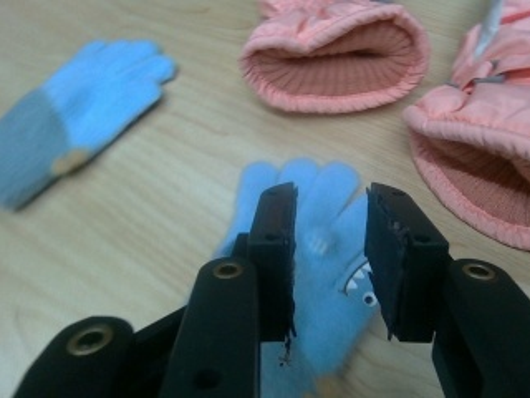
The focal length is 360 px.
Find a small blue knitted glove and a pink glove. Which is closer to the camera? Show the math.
Small blue knitted glove: at (333, 297), depth ~ 14.7 cm
Pink glove: at (333, 60), depth ~ 19.2 cm
Compare the depths: 14.7 < 19.2
Closer: small blue knitted glove
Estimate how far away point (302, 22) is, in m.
0.183
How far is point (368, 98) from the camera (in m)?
0.200
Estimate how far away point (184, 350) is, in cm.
5.2
